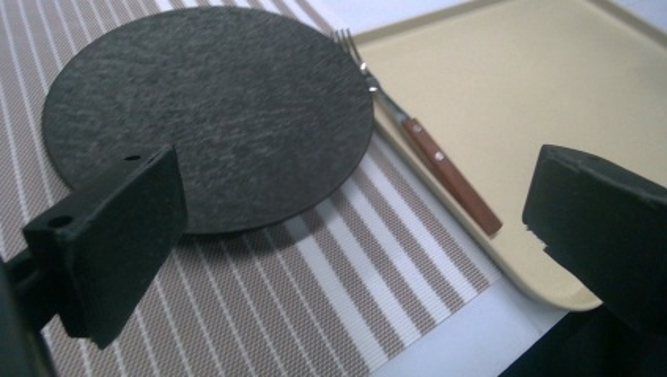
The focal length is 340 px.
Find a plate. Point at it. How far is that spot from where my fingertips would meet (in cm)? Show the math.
Where the fingertips would meet: at (348, 173), depth: about 10.8 cm
Plate: at (210, 115), depth: about 23.8 cm
Ahead = object depth - fingertip depth = 23.8 - 10.8 = 13.0 cm
Right of the fingertips: about -9.1 cm
Down from the fingertips: about -4.7 cm
Straight-line distance = sqrt(ahead^2 + right^2 + down^2) = sqrt(13.0^2 + (-9.1)^2 + (-4.7)^2) = 16.5 cm
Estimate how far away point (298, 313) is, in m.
0.182
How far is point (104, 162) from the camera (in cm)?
19.8
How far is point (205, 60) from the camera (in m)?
0.262
